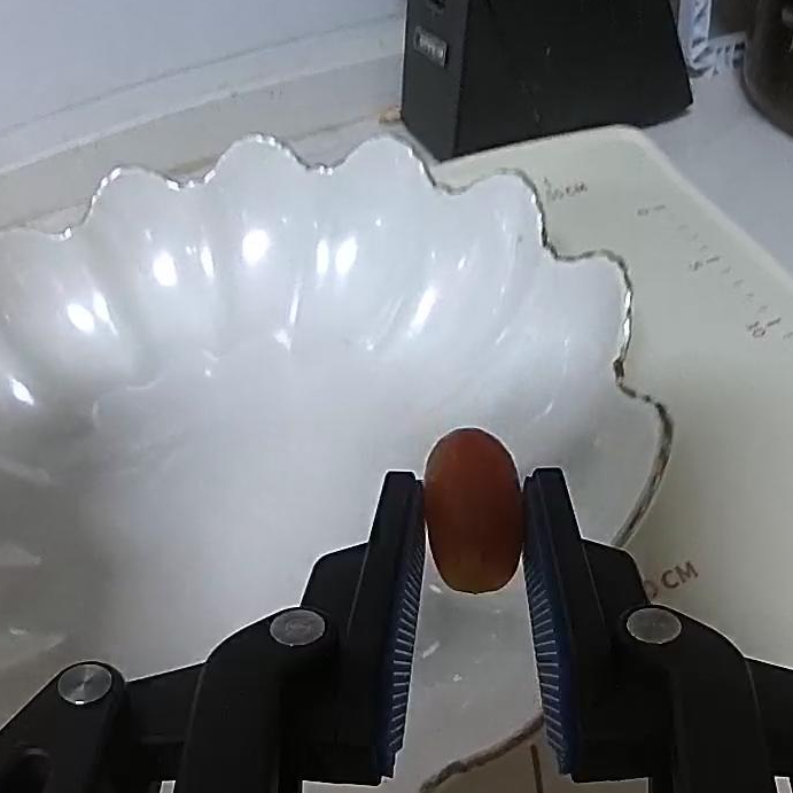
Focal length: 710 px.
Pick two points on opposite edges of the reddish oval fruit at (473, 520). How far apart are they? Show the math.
Real span ≈ 3.0 cm
Edges: (469, 428), (477, 593)
Span in pixels = sqrt((477 - 469)^2 + (593 - 428)^2) = 165 px
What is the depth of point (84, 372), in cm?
27.4
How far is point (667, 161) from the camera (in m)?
0.392
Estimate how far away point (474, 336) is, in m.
0.261
